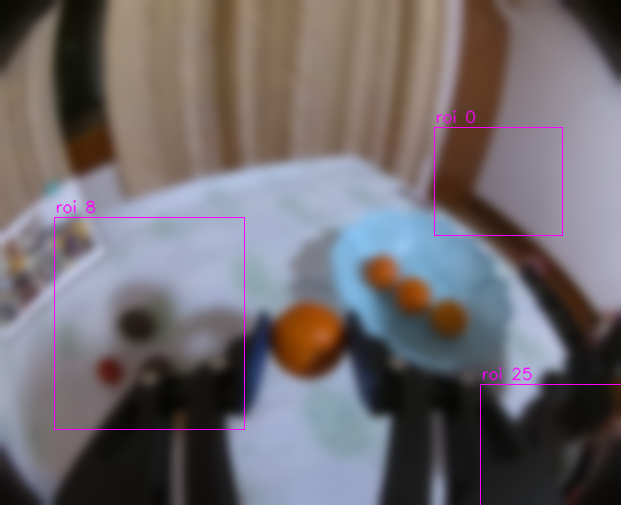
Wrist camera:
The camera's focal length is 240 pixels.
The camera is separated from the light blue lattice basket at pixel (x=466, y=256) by 26.9 centimeters.
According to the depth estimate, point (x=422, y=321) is 23.5 centimeters from the camera.
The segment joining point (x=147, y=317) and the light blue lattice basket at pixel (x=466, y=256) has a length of 39.2 centimeters.
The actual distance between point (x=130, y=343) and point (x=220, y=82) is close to 64.0 centimeters.
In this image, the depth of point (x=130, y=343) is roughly 19.4 centimeters.
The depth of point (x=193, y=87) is 38.8 centimeters.
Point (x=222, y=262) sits 29.1 centimeters from the camera.
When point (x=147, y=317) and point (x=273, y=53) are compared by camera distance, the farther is point (x=273, y=53).
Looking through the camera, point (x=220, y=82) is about 48.9 centimeters away.
